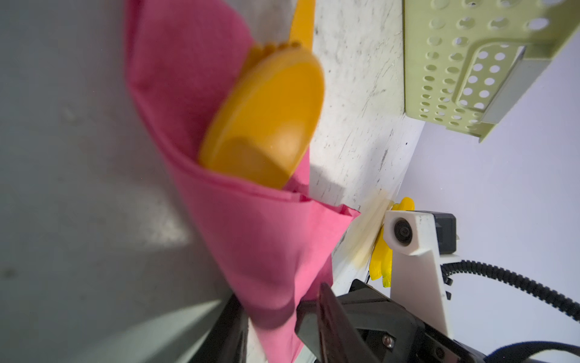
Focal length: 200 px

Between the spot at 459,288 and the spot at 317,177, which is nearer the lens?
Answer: The spot at 317,177.
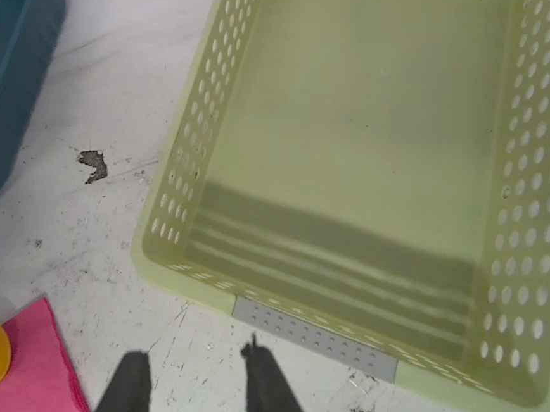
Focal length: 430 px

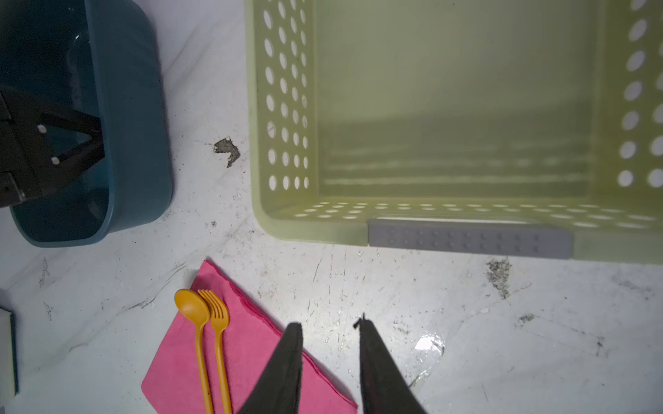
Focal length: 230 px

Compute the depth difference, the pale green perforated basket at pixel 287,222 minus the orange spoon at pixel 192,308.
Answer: Approximately -12 cm.
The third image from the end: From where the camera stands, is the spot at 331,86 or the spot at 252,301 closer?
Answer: The spot at 252,301.
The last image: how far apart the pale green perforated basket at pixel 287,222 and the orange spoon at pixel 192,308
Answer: Approximately 19 cm.
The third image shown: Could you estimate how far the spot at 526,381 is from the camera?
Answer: Approximately 17 cm.
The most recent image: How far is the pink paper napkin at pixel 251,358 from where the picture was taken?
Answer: Approximately 24 cm.
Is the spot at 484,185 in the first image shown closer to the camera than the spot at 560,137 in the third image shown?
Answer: No.
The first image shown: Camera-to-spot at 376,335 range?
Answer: Approximately 15 cm.
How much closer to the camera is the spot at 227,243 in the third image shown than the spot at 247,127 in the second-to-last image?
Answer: 9 cm.
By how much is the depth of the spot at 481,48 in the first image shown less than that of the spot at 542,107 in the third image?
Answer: 2 cm.
